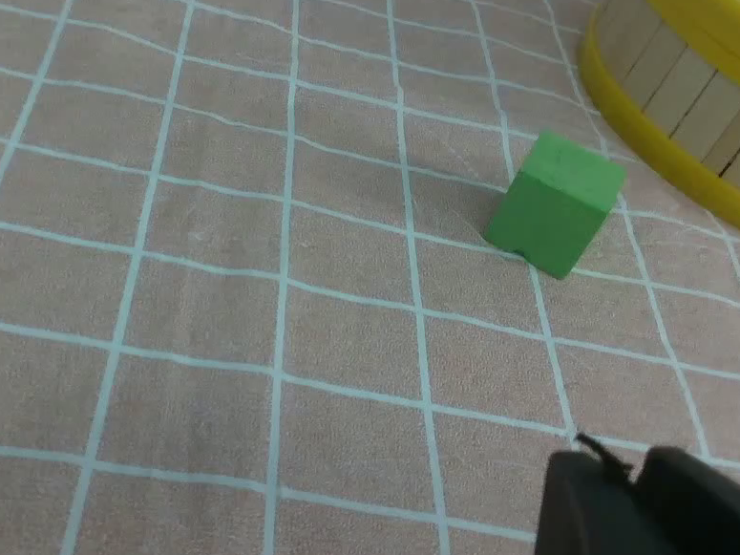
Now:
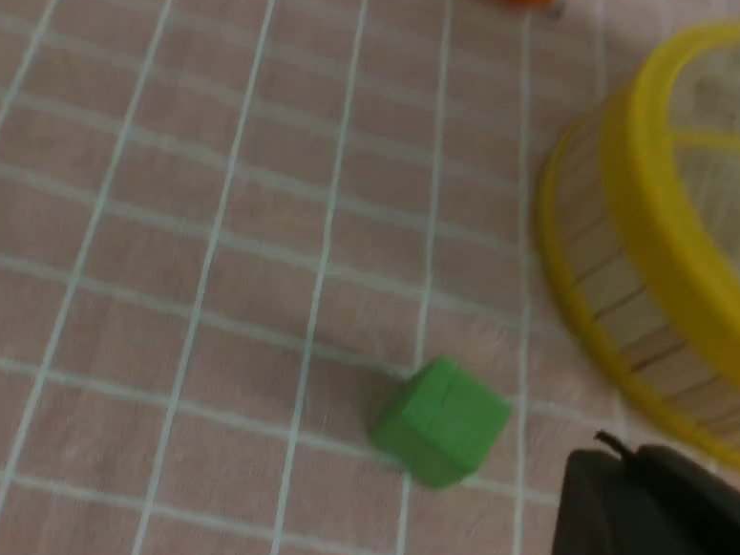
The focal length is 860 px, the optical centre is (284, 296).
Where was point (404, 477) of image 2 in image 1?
[529, 268]
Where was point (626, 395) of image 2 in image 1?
[717, 212]
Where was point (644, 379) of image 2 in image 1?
[733, 180]
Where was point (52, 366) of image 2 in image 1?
[162, 170]
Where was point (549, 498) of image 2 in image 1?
[678, 289]
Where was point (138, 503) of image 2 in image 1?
[273, 279]
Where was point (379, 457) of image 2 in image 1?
[499, 250]
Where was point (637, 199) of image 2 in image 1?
out of view
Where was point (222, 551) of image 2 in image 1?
[366, 320]
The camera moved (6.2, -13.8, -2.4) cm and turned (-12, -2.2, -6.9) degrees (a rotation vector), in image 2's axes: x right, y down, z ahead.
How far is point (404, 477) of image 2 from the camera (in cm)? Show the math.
Match in image 1: (529, 268)
Lens distortion: small
Corrected for the turn = (529, 268) rotated by (12, 2.2, 6.9) degrees = (585, 116)
Parallax in y = 116 − 477 = -361 px
Pixels from centre = 116 − 296 = -180 px
Depth = (focal length × move down − pixels from centre × move ahead) ÷ parallax = (860 × (-13.8) − (-180) × (-2.4)) ÷ (-361) = (-11868 − 432) ÷ (-361) = -12300 ÷ (-361) = 34.1 cm
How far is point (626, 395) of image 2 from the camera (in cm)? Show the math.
Match in image 1: (717, 212)
Lens distortion: small
Corrected for the turn = (717, 212) rotated by (12, 2.2, 6.9) degrees = (795, 79)
Parallax in y = 79 − 395 = -316 px
Pixels from centre = 79 − 296 = -217 px
Depth = (focal length × move down − pixels from centre × move ahead) ÷ parallax = (860 × (-13.8) − (-217) × (-2.4)) ÷ (-316) = (-11868 − 520.8) ÷ (-316) = -12388.8 ÷ (-316) = 39.2 cm
